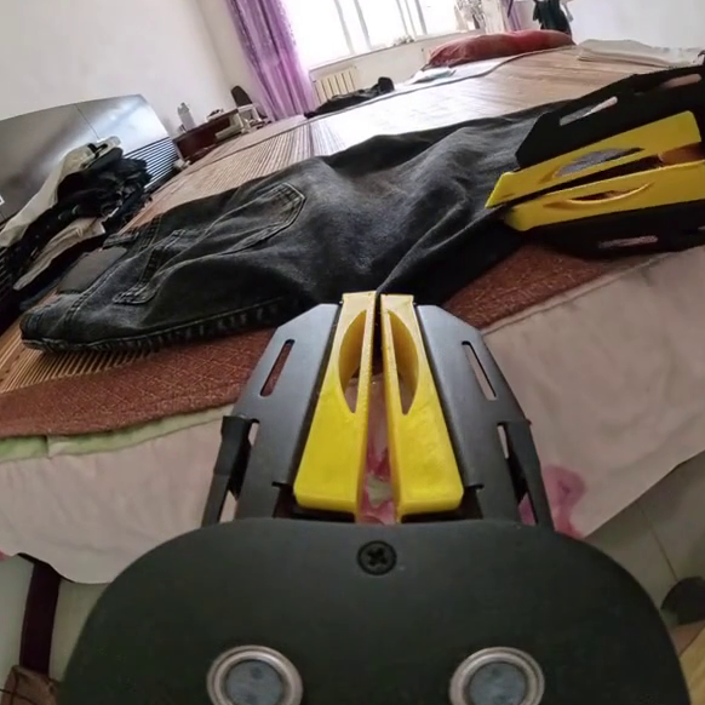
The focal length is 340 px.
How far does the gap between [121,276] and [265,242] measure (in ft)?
0.756

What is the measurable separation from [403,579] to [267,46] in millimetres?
6158

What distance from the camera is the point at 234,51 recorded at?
382.8 centimetres

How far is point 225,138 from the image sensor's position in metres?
2.786

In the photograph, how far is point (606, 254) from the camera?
0.731 feet

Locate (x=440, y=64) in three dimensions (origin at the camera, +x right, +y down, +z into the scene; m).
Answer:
(0.625, -2.064, 1.856)

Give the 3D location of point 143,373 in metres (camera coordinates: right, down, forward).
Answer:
(-0.215, 0.028, 0.319)

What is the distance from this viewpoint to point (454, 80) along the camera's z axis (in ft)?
4.187

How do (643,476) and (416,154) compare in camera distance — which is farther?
(416,154)

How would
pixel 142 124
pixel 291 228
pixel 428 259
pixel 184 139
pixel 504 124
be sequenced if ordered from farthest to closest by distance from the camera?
1. pixel 184 139
2. pixel 142 124
3. pixel 504 124
4. pixel 291 228
5. pixel 428 259

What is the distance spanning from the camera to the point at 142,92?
225.2cm

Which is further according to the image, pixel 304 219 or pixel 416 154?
pixel 416 154

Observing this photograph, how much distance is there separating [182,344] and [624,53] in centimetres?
163.8

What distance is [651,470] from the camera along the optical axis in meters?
0.231

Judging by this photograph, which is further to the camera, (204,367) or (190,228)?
(190,228)

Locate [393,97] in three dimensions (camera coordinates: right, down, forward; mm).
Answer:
(184, -1209, 1332)

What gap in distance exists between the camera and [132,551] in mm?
300

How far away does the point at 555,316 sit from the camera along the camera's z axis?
0.224 meters

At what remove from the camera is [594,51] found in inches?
30.57

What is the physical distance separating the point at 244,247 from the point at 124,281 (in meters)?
0.188

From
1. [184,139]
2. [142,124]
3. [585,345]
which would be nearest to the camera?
[585,345]

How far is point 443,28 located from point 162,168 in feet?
16.913

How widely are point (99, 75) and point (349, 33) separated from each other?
4.249 m
